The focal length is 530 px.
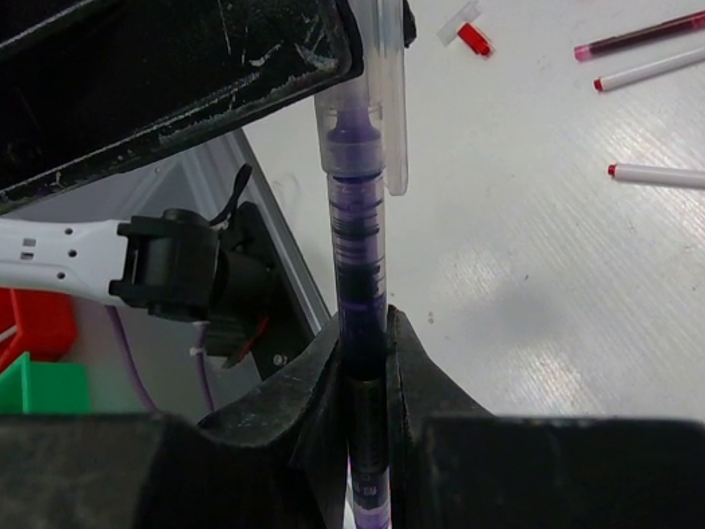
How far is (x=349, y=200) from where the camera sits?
0.087 m

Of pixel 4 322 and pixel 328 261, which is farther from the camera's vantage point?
pixel 4 322

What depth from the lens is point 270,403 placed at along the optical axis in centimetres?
8.3

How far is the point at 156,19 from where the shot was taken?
3.18 inches

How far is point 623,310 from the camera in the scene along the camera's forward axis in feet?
1.071

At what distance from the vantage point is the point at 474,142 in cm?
42.2

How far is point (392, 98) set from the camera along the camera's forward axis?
0.081 metres

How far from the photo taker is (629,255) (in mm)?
330

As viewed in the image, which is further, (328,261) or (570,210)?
(328,261)

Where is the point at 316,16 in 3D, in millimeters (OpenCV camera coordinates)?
(-5, -33, 69)

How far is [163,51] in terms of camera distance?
0.083 metres

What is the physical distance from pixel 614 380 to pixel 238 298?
0.318 meters

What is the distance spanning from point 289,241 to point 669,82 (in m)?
0.357

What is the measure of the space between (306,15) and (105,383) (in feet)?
2.422

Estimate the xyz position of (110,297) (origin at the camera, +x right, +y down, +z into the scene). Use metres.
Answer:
(-0.186, 0.025, 0.419)

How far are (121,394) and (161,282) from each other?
1.085 feet

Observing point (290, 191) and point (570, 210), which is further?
point (290, 191)

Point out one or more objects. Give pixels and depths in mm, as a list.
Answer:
- purple pen (355,234): 91 mm
